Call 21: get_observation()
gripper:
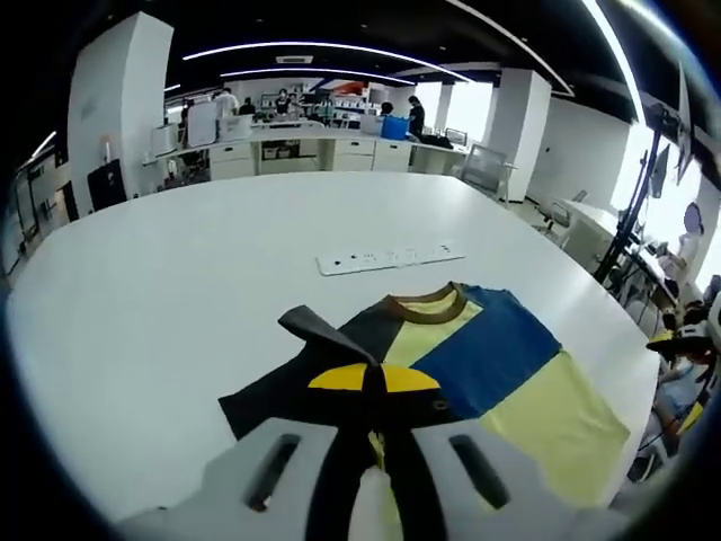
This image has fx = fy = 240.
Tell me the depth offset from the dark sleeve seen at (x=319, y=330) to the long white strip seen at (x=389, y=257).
about 0.297 m
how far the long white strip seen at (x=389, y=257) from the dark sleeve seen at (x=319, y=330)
about 0.308 m
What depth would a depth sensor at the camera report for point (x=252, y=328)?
about 0.267 m
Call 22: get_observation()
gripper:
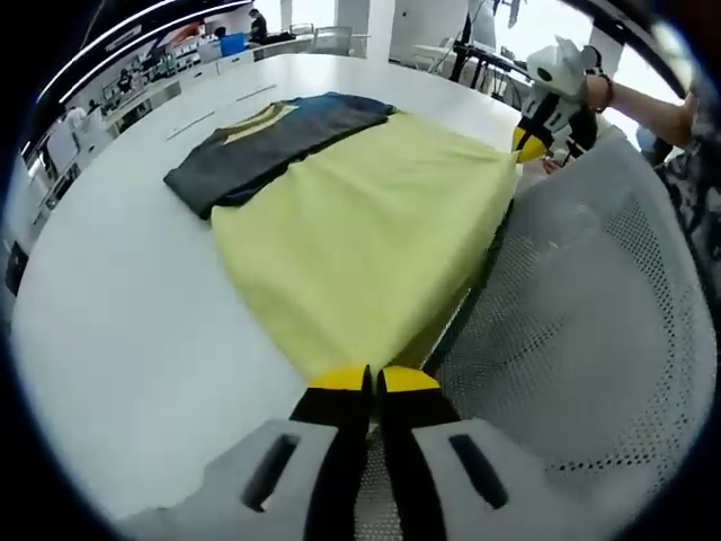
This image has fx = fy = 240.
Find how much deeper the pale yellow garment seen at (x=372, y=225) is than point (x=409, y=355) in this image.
about 0.055 m
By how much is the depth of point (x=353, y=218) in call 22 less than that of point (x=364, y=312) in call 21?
0.120 m
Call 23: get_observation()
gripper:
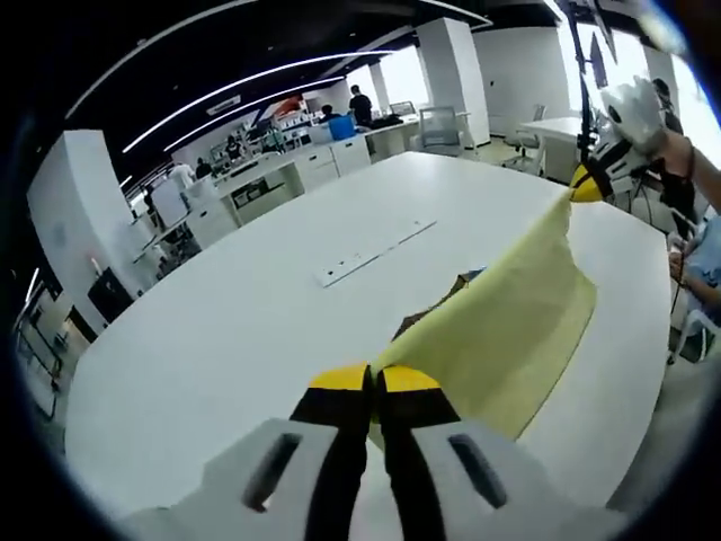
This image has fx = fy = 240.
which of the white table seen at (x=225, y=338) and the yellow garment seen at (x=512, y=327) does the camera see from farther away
the white table
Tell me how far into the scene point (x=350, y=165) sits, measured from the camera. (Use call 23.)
about 2.279 m
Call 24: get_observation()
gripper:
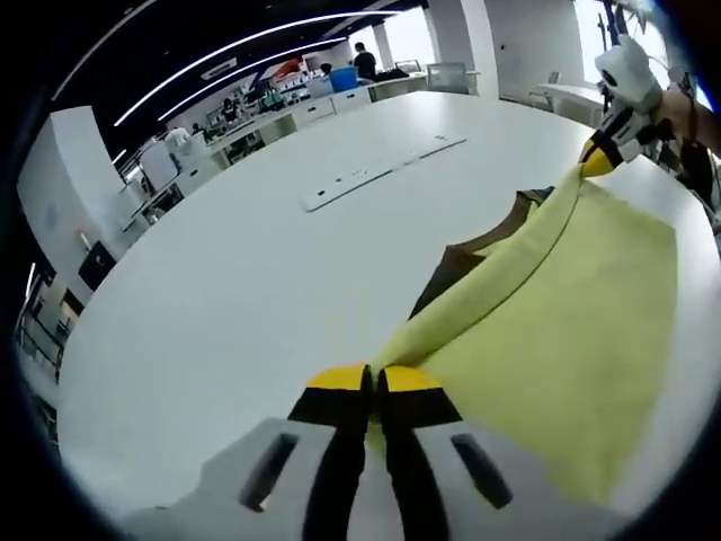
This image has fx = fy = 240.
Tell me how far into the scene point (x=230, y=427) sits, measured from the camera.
about 0.117 m
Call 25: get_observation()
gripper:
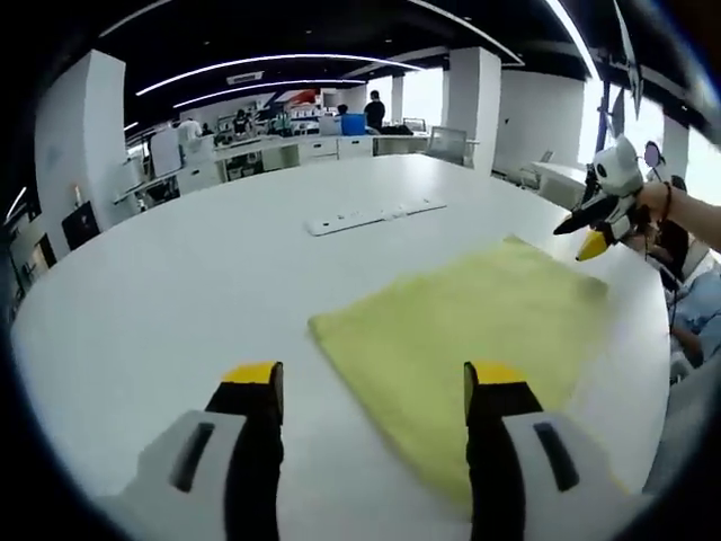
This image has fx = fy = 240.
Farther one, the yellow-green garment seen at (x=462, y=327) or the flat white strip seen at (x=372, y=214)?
the flat white strip
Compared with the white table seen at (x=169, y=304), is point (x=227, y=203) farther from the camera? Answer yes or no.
yes
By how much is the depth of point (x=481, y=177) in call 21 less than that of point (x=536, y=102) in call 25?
0.469 m
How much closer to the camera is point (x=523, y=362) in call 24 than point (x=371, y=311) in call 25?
0.121 m
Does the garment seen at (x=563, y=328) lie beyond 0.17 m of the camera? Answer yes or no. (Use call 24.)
no
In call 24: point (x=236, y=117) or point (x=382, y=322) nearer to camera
point (x=382, y=322)
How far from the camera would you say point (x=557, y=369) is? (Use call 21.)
about 0.246 m
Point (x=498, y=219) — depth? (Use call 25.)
about 0.440 m
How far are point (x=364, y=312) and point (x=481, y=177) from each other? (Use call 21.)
about 2.664 m
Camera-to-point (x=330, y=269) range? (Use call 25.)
about 0.290 m
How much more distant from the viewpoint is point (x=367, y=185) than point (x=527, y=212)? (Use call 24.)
about 0.104 m
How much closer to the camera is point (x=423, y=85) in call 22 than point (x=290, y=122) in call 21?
3.396 m
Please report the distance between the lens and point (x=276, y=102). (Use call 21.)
about 4.064 m
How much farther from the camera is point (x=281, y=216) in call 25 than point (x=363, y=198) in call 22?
0.227 m
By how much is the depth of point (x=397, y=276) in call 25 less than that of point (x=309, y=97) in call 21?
4.352 m
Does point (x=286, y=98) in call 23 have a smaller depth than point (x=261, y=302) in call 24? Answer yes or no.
no
